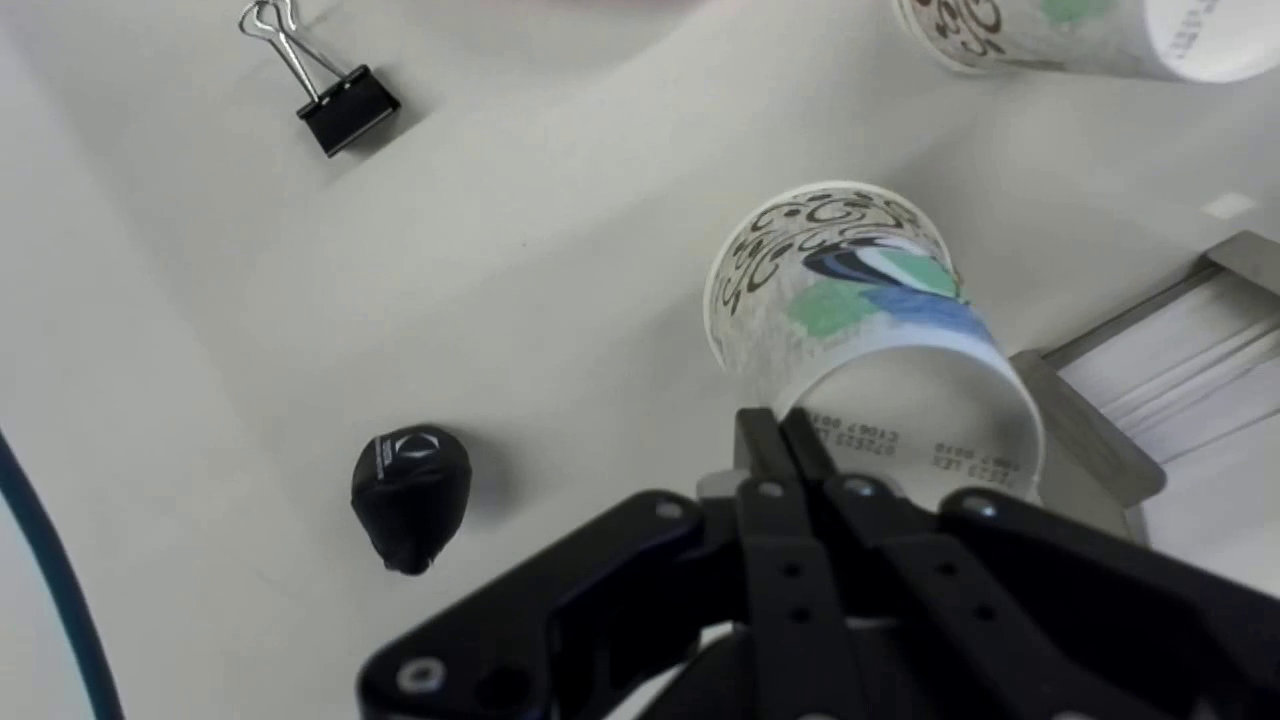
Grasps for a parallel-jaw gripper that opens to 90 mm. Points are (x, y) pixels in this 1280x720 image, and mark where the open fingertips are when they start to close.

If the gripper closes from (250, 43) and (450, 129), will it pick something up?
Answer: Yes

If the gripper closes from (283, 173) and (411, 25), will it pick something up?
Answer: Yes

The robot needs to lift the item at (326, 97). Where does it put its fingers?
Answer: [[299, 43], [389, 151]]

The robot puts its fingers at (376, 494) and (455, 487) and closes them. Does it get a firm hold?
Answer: No

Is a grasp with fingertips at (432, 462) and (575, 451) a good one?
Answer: No

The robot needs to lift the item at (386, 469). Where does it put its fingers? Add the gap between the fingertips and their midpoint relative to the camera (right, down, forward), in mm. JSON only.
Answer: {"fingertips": [[330, 475], [489, 501]], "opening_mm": 75, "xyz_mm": [-113, 60, 356]}

